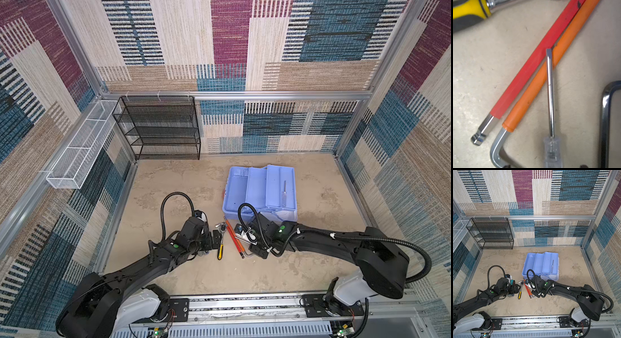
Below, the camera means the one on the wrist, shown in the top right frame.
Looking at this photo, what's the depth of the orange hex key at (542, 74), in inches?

5.1

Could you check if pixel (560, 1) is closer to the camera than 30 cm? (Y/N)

Y.

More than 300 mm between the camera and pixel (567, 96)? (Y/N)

N.

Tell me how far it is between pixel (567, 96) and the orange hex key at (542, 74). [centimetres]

3.2

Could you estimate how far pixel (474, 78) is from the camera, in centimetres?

13.8

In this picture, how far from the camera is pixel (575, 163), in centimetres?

14.0

